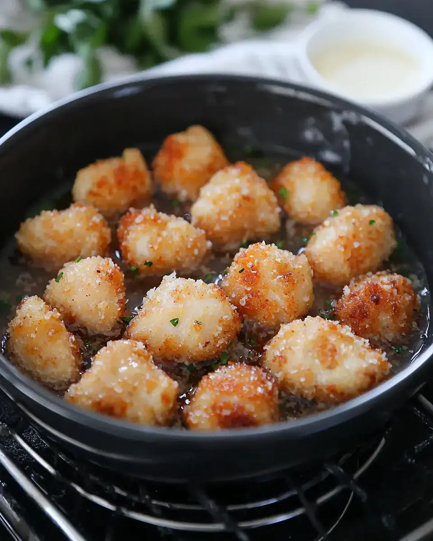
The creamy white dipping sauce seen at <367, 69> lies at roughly 24.6 inches from the camera.
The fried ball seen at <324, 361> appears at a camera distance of 16.2 inches.
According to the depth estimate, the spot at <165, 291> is 17.2 inches from the camera.
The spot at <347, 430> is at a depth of 14.7 inches.
